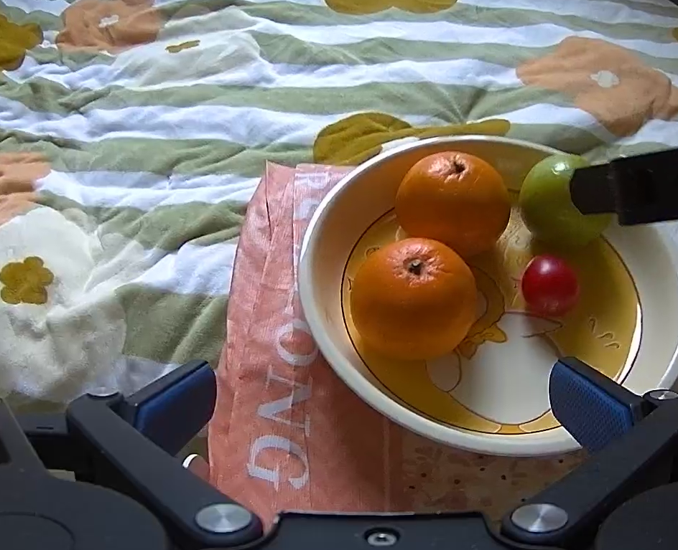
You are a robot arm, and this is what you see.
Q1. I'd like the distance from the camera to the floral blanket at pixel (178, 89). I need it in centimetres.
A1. 78.0 centimetres

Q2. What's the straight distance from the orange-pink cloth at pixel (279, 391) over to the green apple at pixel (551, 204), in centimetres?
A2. 16.6 centimetres

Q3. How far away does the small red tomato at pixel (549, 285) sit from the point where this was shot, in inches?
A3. 9.8 inches

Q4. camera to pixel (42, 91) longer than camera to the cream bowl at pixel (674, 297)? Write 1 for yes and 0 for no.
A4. 1

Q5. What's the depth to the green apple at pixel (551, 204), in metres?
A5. 0.261 metres

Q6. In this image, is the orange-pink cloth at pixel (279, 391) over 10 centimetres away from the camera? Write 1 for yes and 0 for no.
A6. 1

